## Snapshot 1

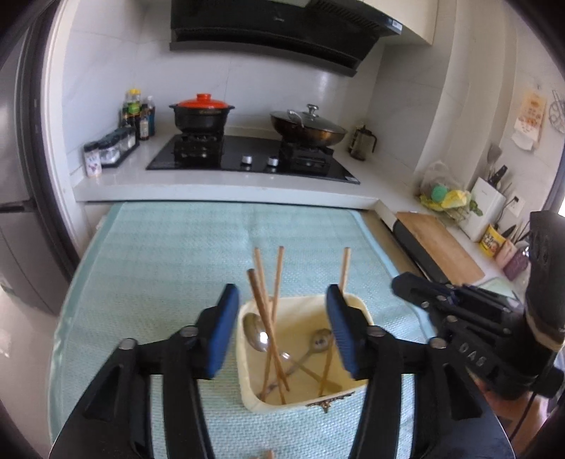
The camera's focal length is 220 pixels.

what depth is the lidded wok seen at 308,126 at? 678 mm
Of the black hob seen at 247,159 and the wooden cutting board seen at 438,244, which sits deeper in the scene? The black hob
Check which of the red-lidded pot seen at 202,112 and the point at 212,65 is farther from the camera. The point at 212,65
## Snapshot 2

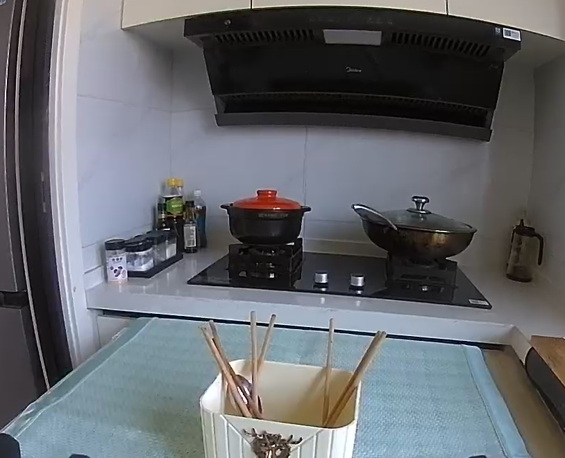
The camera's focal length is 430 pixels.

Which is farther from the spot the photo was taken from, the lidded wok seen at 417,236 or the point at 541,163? The point at 541,163
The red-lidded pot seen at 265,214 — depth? 1137 mm
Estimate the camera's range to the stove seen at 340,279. 1108 mm
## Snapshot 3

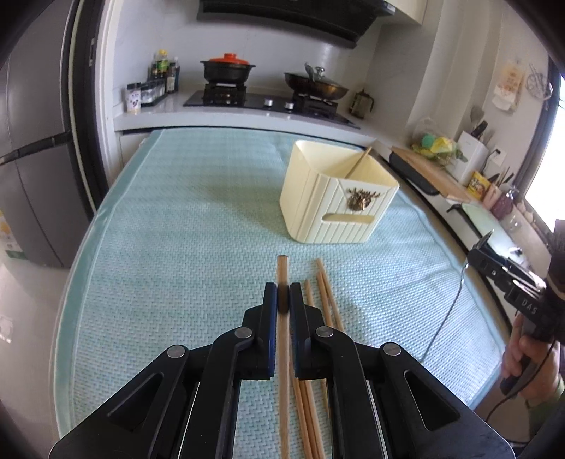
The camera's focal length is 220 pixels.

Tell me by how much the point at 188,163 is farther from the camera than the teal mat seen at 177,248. 170 mm
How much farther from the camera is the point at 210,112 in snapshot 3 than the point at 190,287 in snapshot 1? 242 mm
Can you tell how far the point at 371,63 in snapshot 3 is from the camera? 985 mm
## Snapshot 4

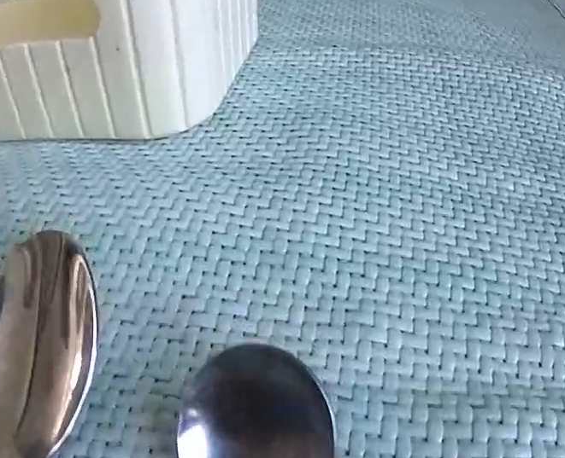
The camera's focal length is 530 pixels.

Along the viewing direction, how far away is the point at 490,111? 235 mm
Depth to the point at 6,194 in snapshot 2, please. 942 mm
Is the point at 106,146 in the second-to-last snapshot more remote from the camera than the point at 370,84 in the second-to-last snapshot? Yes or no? No
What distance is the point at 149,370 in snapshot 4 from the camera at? 131 mm
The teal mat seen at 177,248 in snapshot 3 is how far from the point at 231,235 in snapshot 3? 86 mm
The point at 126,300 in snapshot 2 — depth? 981 mm
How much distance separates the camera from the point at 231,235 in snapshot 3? 330 mm
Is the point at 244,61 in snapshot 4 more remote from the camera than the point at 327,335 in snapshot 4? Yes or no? Yes
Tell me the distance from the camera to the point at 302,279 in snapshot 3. 299 mm
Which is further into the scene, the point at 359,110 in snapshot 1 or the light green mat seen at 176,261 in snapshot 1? The point at 359,110 in snapshot 1
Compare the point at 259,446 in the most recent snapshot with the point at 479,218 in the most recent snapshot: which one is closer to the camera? The point at 259,446 in the most recent snapshot
